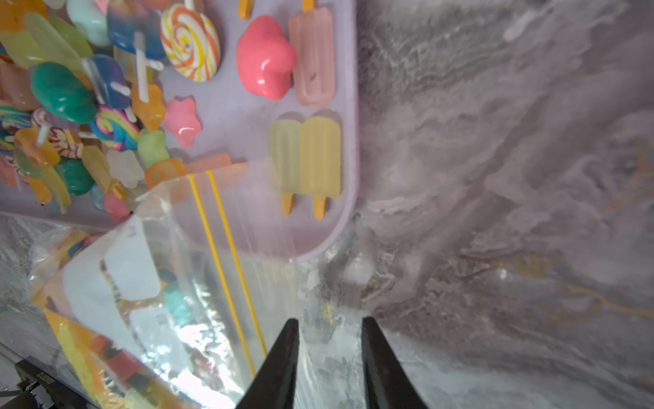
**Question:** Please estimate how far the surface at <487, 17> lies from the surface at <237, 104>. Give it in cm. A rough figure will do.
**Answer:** 9 centimetres

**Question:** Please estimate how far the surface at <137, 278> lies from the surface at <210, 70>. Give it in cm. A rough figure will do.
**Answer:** 8 centimetres

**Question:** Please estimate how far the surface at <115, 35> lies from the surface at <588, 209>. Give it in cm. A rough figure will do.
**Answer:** 17 centimetres

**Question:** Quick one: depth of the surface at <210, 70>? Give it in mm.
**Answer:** 94 millimetres

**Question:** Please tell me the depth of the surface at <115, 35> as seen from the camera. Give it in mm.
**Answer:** 91 millimetres

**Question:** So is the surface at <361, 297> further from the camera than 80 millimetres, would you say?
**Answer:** yes

